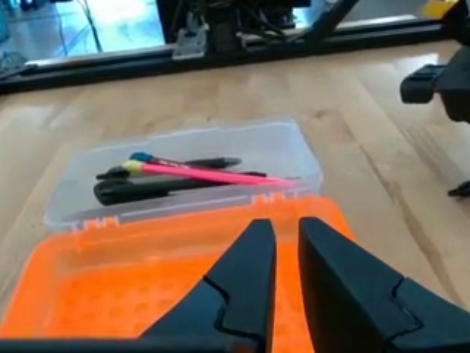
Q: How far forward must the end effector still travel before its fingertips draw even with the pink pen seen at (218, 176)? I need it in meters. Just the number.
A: 0.276
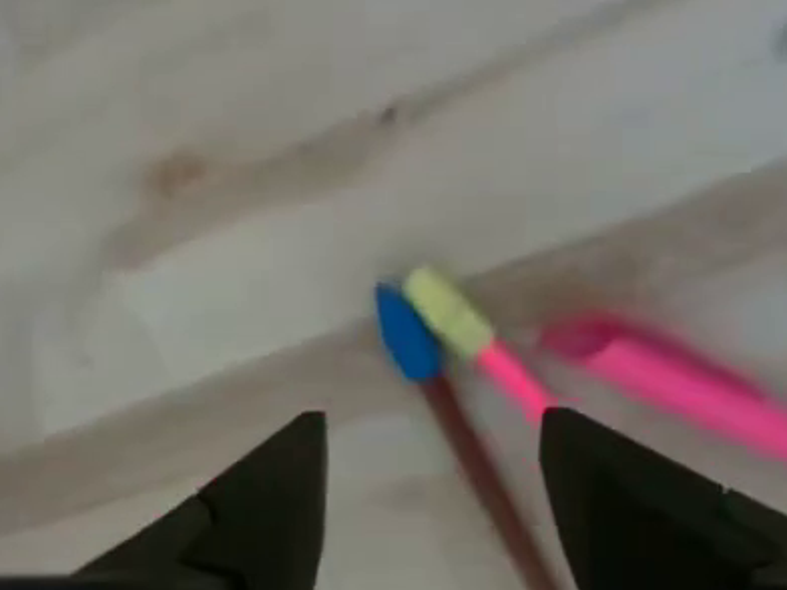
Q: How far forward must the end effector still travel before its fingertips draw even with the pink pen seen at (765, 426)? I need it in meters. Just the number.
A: 0.037
